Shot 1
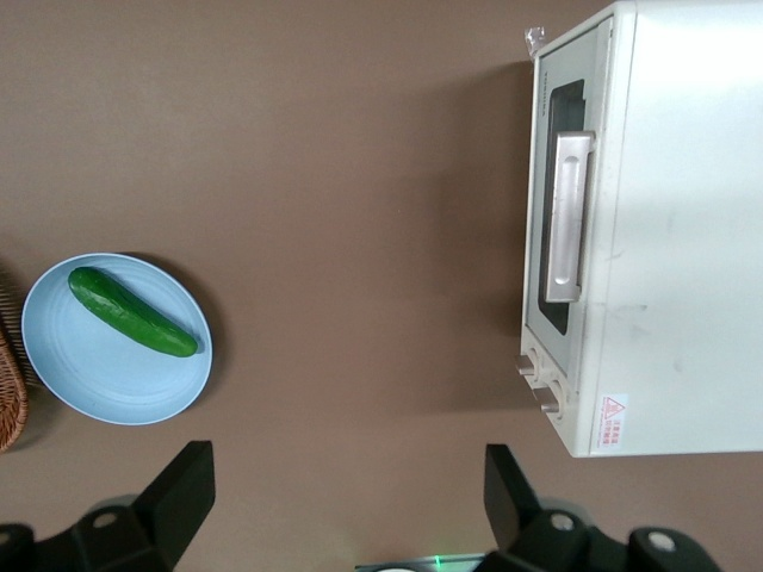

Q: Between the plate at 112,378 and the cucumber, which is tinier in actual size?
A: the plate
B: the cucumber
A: B
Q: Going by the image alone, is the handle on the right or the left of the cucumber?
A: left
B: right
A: B
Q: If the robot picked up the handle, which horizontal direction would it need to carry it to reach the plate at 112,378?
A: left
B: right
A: A
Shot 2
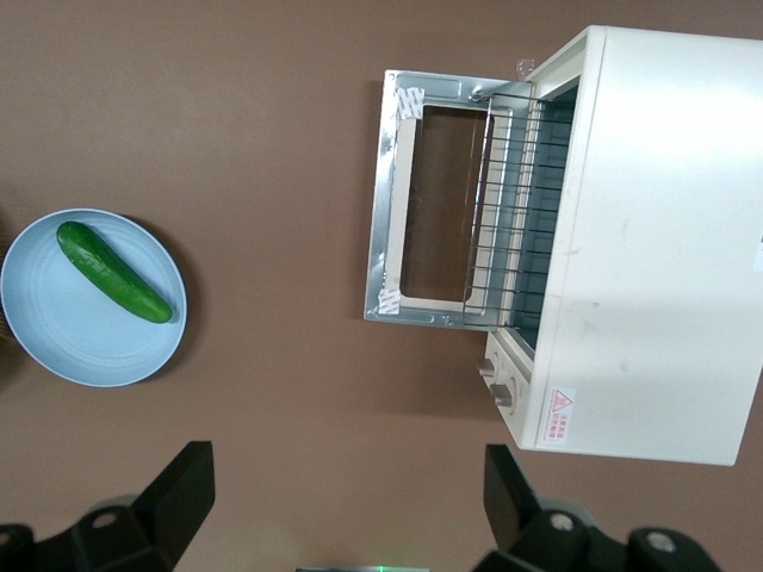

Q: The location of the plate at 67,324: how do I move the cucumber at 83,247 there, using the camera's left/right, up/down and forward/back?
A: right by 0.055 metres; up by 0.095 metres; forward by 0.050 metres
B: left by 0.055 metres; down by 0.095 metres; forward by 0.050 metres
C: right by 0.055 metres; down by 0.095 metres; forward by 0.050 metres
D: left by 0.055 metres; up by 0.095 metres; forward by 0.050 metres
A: B
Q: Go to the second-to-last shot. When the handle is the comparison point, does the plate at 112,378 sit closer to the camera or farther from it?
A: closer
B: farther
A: B
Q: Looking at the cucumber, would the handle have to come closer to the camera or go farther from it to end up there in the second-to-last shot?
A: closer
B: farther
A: B
